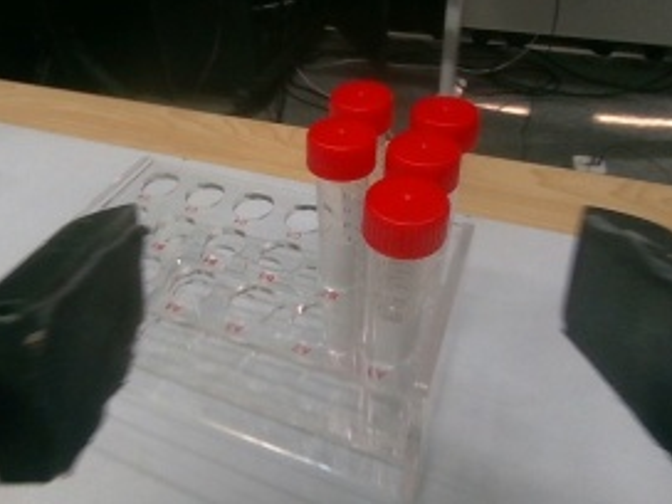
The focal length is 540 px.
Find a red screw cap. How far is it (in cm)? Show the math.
Position in the image: (423, 154)
Edge pixels: (390, 148), (459, 167)
Span in the image = √((459 − 390)² + (167 − 148)²) = 72 px
Real span ≈ 2.0 cm
Depth = focal length × real span ÷ span in the image = 540 × 2.0 ÷ 72 = 15.0 cm
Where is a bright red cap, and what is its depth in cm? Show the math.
Position in the image: (361, 100)
Edge pixels: (333, 89), (392, 114)
Span in the image = √((392 − 333)² + (114 − 89)²) = 64 px
Real span ≈ 2.2 cm
Depth = focal length × real span ÷ span in the image = 540 × 2.2 ÷ 64 = 18.6 cm
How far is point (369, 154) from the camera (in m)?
0.156
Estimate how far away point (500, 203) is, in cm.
35.6
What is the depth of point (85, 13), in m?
1.494
